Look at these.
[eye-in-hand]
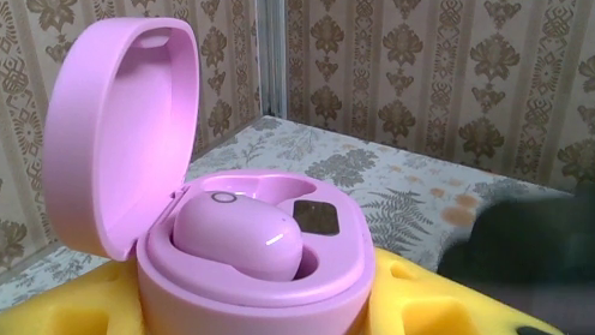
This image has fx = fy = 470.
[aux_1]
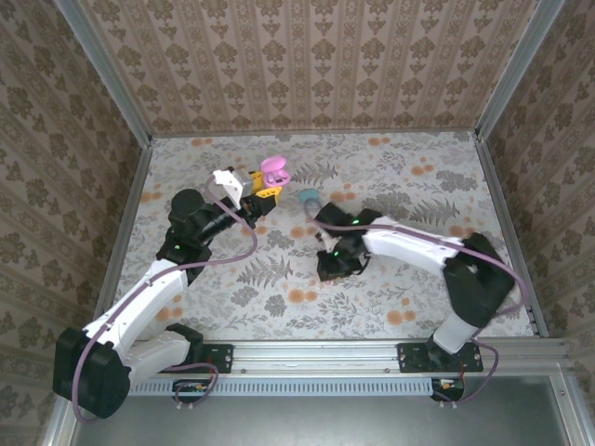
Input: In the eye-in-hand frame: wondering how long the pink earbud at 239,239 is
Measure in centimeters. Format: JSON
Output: {"value_cm": 2.0}
